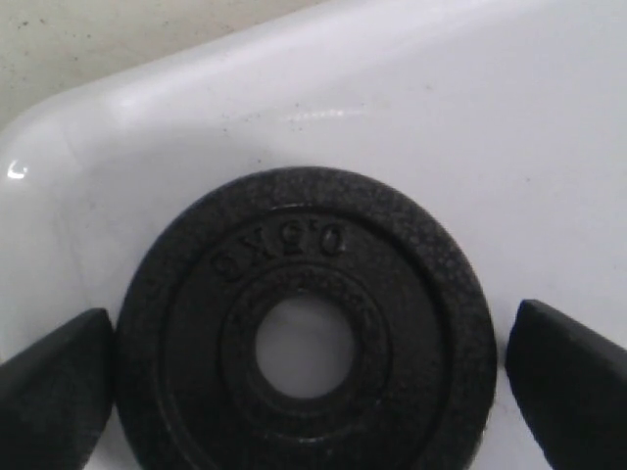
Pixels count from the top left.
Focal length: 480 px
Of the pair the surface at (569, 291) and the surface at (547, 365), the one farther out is the surface at (569, 291).
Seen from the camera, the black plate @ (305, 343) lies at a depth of 12.0 centimetres.
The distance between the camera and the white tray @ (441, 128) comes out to 13.1 centimetres.
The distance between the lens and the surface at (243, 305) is 11.2 centimetres.
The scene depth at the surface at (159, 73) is 12.9 centimetres.
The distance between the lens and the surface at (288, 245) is 11.3 centimetres.
